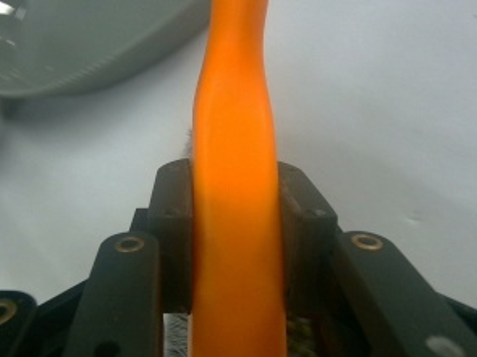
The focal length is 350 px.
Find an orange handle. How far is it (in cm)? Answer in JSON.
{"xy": [236, 352], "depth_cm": 7.5}
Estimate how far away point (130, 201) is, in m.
0.168
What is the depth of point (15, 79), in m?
0.214
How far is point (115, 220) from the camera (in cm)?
16.7
